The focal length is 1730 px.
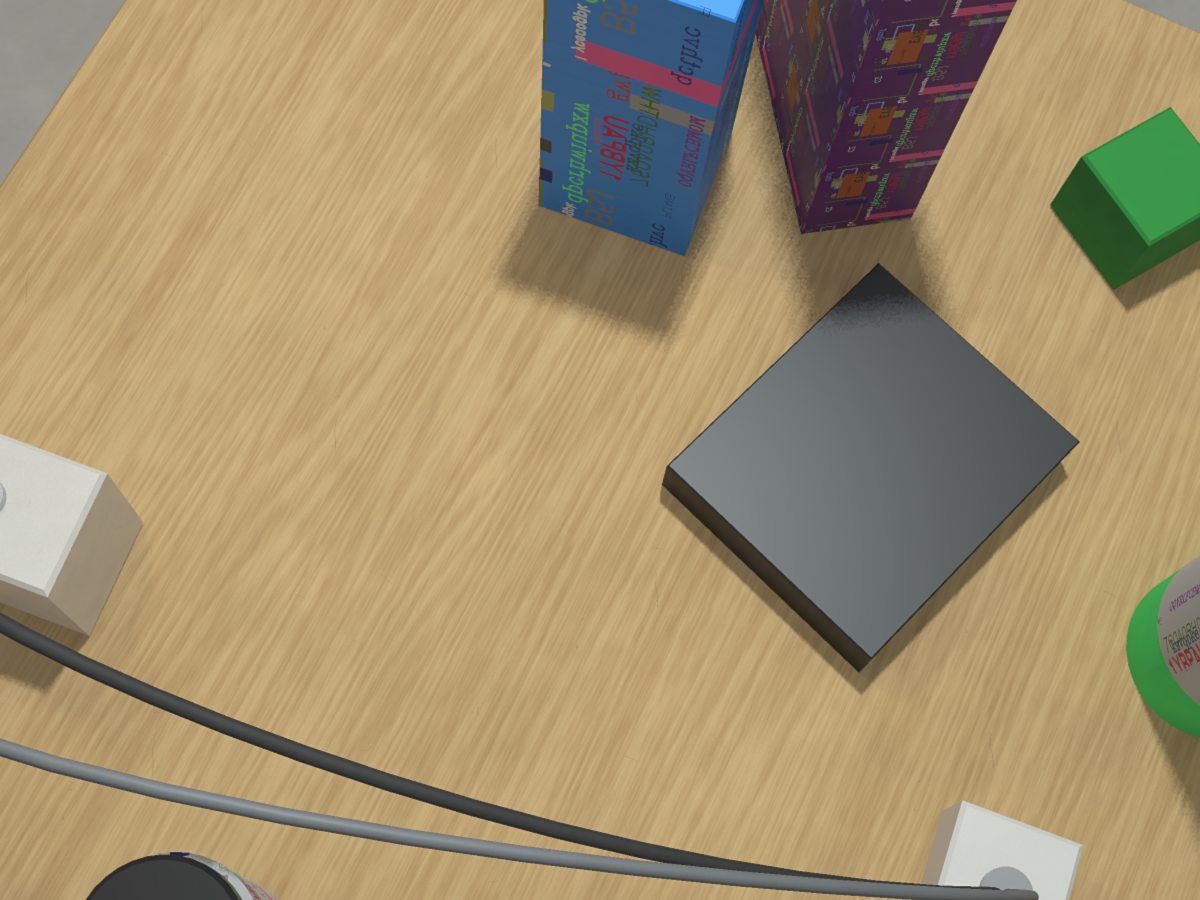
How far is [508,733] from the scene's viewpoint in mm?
742

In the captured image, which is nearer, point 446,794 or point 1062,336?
point 446,794

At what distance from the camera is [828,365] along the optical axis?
77.1 centimetres

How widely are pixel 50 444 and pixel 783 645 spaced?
33.8cm

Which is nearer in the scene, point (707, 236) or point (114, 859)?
point (114, 859)

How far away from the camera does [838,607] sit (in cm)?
73.6

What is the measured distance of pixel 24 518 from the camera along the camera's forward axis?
0.686 m

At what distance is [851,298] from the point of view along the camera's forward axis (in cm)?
78.2

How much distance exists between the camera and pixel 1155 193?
0.780 m

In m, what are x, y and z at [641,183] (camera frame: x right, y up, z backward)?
(0.018, 0.118, -0.764)

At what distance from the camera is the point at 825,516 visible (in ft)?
2.456

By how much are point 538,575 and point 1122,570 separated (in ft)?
0.859

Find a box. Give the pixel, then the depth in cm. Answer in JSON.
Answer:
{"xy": [867, 465], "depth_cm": 75.7}

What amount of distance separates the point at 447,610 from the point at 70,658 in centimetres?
24.4

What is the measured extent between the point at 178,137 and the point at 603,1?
0.892 ft

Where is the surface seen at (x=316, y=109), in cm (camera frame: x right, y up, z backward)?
(-13.6, 16.4, -83.3)

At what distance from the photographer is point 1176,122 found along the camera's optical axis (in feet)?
2.600
